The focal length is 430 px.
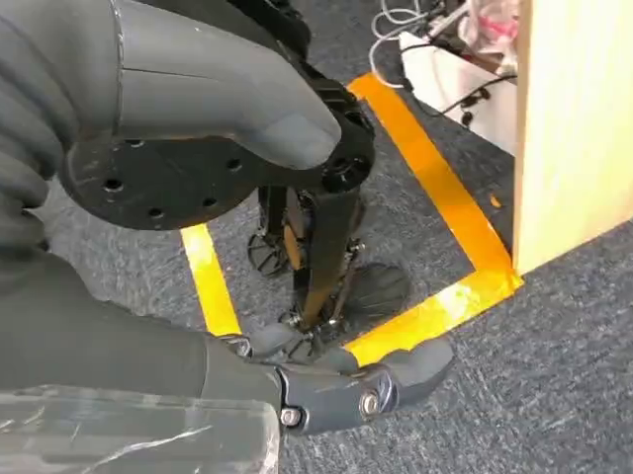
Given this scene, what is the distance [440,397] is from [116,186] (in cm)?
50.6

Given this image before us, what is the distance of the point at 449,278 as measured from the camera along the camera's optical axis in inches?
25.25

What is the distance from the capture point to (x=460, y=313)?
0.614 metres

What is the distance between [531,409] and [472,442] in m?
0.088

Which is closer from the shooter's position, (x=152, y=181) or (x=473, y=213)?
(x=152, y=181)

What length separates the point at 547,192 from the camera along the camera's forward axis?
431mm

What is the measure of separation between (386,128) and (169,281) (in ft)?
1.664

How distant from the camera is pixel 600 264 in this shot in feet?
1.902

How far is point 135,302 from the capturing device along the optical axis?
33.31 inches

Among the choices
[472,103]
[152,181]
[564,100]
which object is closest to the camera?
[152,181]

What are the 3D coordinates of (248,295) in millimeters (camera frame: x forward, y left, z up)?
(777, 121, -106)

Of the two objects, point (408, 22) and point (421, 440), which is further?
point (408, 22)

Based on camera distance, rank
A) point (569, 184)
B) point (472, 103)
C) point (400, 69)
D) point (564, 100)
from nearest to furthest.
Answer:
1. point (564, 100)
2. point (569, 184)
3. point (472, 103)
4. point (400, 69)

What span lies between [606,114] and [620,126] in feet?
0.134

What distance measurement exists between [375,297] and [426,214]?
0.534 ft

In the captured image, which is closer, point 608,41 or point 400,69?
point 608,41

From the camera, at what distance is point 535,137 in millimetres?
347

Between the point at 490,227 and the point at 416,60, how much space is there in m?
0.304

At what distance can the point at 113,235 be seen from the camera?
3.078 ft

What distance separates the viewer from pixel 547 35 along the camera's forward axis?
26.4cm

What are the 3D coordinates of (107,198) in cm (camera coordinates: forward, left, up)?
(23.5, 11.2, 2.0)

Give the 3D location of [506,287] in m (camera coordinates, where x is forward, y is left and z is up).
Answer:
(0.608, -0.278, -0.074)

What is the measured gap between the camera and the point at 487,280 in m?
0.622
